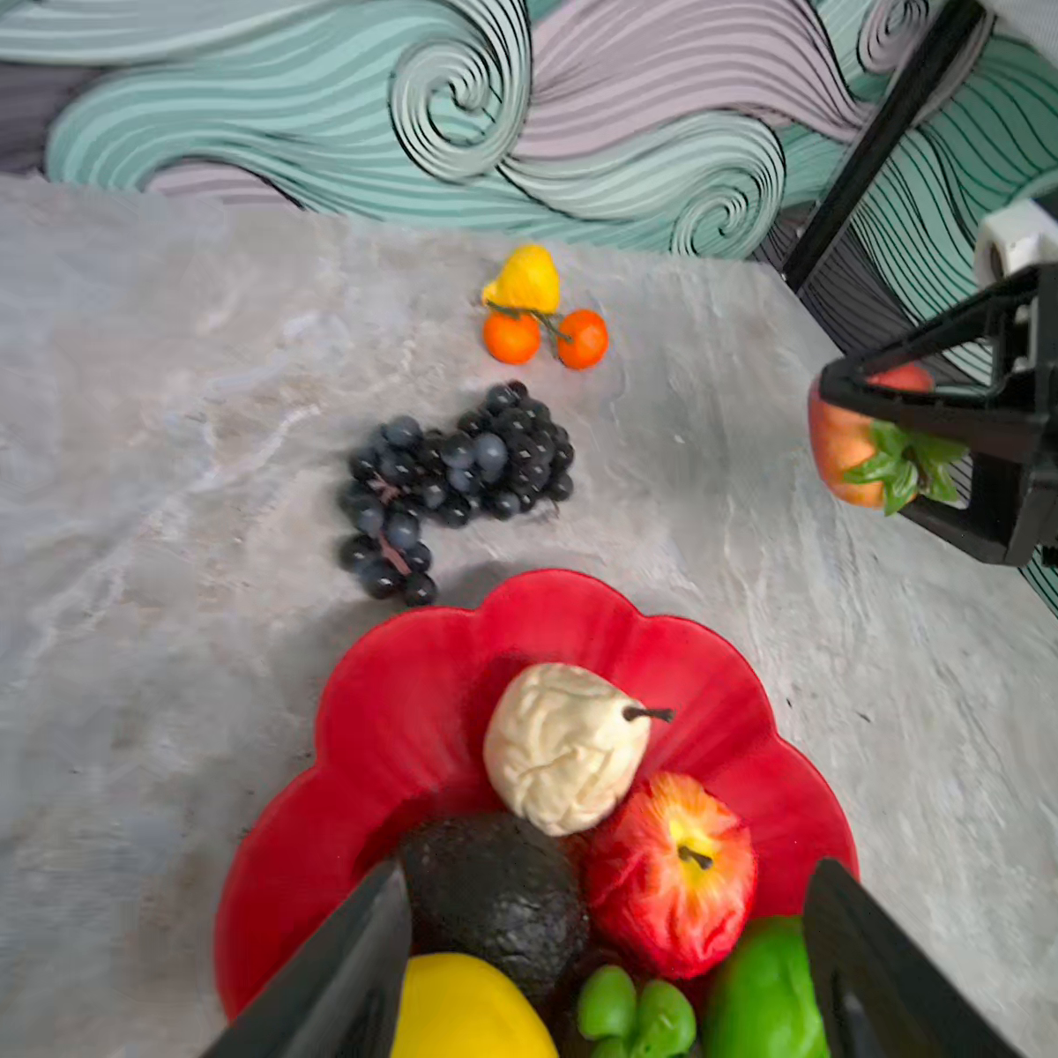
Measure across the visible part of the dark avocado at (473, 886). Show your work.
True size ≈ 7.8 cm
Endpoints: (398, 851), (590, 942)
Size in the image = sqrt((590 - 398)^2 + (942 - 851)^2) = 212 px
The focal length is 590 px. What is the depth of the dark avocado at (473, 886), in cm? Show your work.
Distance = focal length * true size / size in the image = 590 * 7.8 / 212 = 21.7 cm
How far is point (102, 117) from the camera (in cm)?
39.6
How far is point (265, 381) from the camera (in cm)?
36.2
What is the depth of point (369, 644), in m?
0.246
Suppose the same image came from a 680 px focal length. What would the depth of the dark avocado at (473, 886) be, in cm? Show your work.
Distance = focal length * true size / size in the image = 680 * 7.8 / 212 = 25.0 cm
